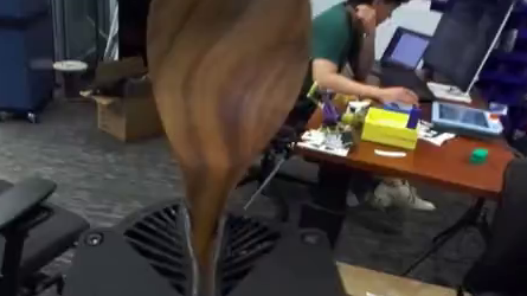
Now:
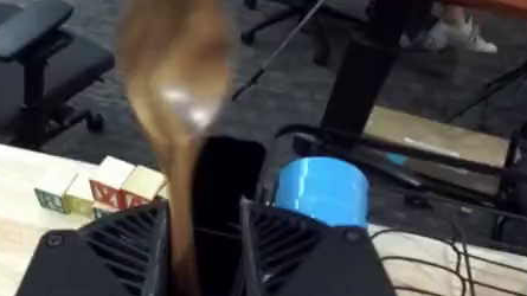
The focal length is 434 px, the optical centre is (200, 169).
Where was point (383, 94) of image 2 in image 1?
[341, 249]
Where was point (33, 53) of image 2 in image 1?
[16, 227]
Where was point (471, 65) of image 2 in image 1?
[417, 221]
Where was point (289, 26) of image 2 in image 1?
[251, 190]
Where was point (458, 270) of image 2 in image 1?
out of view
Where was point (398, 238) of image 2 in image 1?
out of view
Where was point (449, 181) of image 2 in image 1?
out of view
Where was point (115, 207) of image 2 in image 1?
out of view
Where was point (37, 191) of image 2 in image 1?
out of view
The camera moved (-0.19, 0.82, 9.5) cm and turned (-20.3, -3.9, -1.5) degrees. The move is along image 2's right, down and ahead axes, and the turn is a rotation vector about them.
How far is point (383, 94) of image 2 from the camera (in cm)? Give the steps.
Match in image 1: (341, 249)
Lens distortion: small
Corrected for the turn = (341, 249) rotated by (20.3, 3.9, 1.5) degrees = (374, 98)
Parallax in x = 374 − 383 = -9 px, too small to triangulate
Estimated depth ≈ 205.0 cm
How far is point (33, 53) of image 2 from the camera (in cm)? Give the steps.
Match in image 1: (16, 227)
Lens distortion: small
Corrected for the turn = (16, 227) rotated by (20.3, 3.9, 1.5) degrees = (48, 67)
Parallax in x = 48 − 33 = 15 px
Pixels from centre = 48 − 200 = -152 px
Depth = (focal length × move right − pixels from centre × move ahead) / parallax = (434 × (-0.19) − (-152) × 9.5) / 15 = (-82.46 − (-1444)) / 15 = 1361.54 / 15 = 90.8 cm
